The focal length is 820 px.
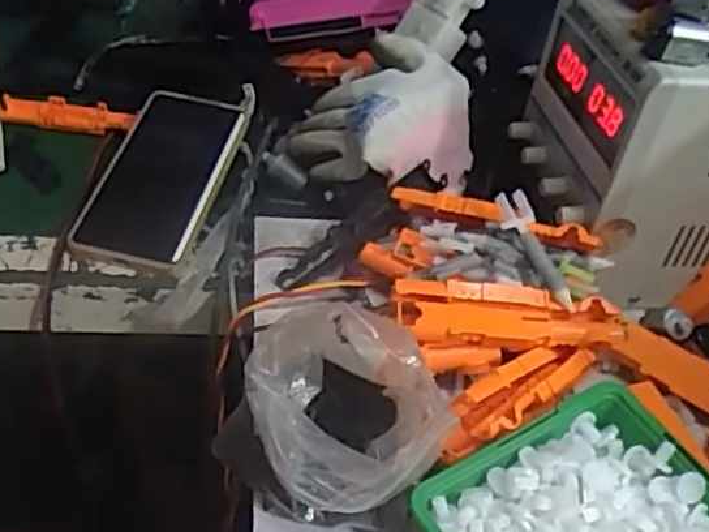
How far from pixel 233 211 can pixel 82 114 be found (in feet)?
0.568

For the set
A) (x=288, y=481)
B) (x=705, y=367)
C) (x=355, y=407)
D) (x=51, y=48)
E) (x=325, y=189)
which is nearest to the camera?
(x=288, y=481)

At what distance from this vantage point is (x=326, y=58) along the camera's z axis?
656mm

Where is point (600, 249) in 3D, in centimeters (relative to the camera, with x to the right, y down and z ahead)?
(13.4, -0.8, 46.2)

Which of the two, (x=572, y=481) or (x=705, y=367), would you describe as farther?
(x=705, y=367)

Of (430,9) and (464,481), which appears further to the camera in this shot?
(430,9)

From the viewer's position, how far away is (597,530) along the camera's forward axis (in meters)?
0.352

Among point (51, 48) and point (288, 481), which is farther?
point (51, 48)

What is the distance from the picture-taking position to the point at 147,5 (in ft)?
2.438

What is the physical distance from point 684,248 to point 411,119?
17.6cm

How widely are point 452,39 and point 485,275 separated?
0.658 feet

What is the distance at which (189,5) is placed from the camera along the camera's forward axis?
28.81 inches

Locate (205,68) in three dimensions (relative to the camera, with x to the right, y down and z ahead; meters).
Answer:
(-0.118, -0.154, 0.652)

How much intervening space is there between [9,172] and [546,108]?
0.368m

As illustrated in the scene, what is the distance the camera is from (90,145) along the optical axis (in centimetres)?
61.1

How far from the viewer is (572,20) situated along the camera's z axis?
0.484 m

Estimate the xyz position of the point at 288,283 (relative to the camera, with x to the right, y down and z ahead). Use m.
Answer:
(-0.040, 0.011, 0.489)

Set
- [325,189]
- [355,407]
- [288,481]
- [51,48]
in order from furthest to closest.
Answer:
[51,48], [325,189], [355,407], [288,481]

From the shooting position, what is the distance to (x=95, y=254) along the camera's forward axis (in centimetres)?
51.3

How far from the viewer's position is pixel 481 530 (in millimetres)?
355

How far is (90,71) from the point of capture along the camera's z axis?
2.167 ft

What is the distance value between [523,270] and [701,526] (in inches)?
6.02

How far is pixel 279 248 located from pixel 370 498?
0.650 ft
